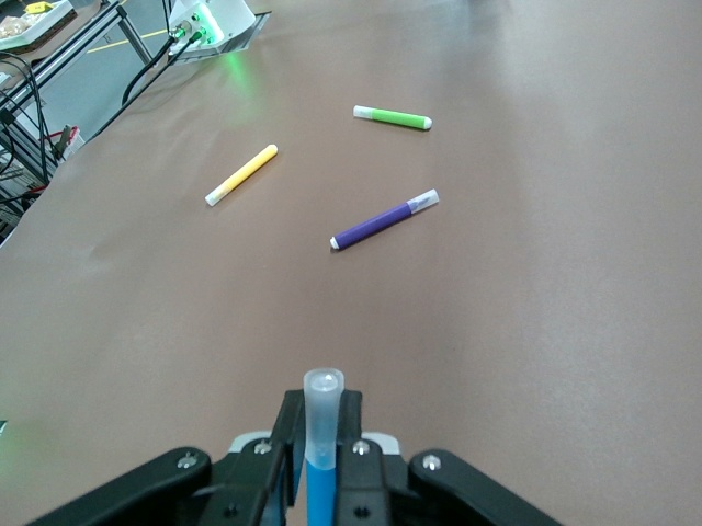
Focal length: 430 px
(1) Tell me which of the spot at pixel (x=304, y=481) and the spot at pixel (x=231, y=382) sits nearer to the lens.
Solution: the spot at pixel (x=304, y=481)
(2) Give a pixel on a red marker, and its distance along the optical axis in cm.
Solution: not visible
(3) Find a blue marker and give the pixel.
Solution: (x=320, y=482)
